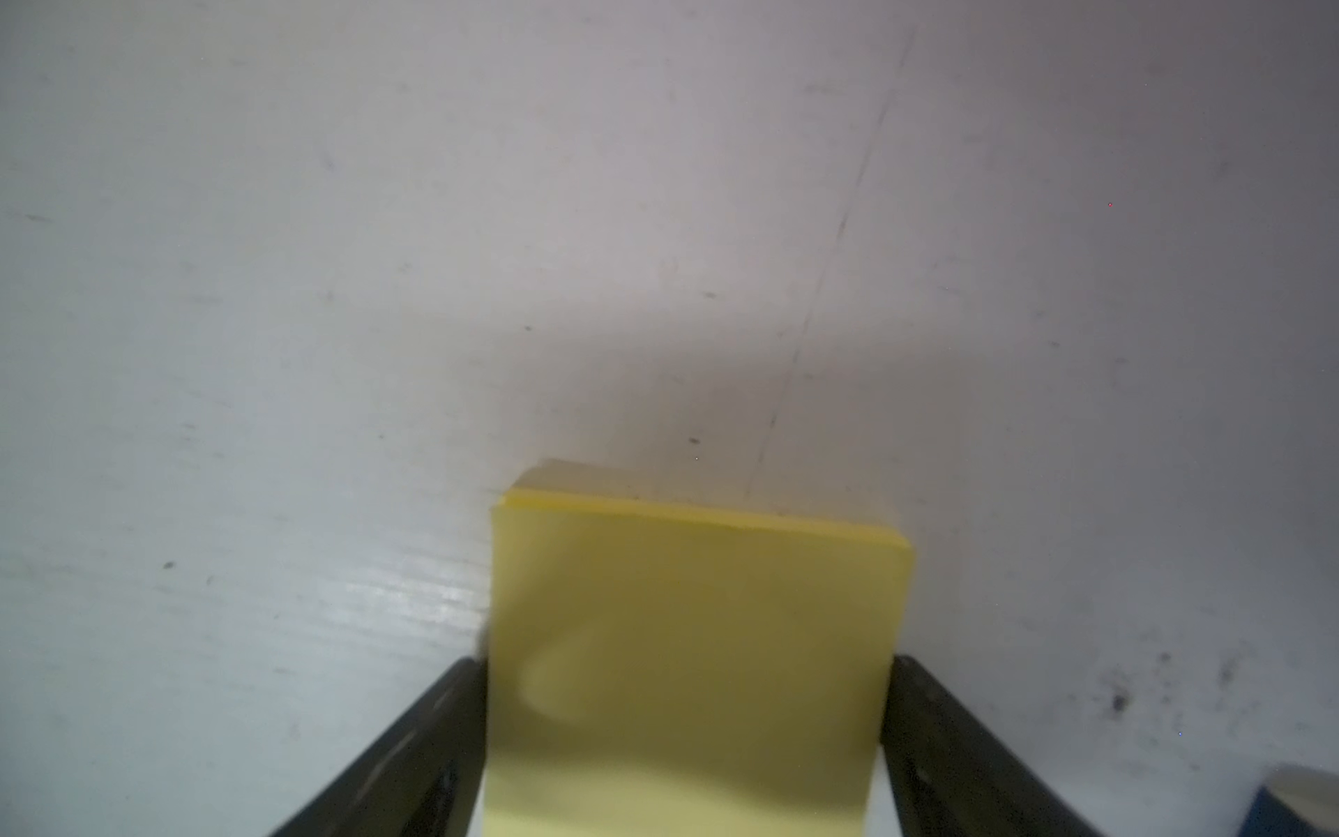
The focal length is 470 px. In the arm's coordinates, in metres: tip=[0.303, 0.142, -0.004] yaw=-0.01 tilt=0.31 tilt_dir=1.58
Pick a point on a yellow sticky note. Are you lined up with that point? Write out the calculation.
Yellow sticky note: pixel (690, 635)
Spot straight below the gripper: (675, 683)
Gap right in the picture: about 0.003 m
Gap up in the picture: about 0.020 m
Picture right, in the arm's axes = (cos(yaw), sin(yaw)) = (cos(-0.01), sin(-0.01)) = (1.000, -0.010)
Picture up, in the arm's axes = (-sin(yaw), cos(yaw)) = (0.010, 1.000)
Move = gap right * picture right + gap up * picture up = 0.003 * (1.000, -0.010) + 0.020 * (0.010, 1.000) = (0.003, 0.020) m
Target = tip + move = (0.303, 0.142) + (0.003, 0.020) = (0.306, 0.162) m
Distance to move = sqrt(0.003^2 + 0.020^2) = 0.02022 m
Lined up (within 0.02 m)? 0.02022 >= 0.02, so no
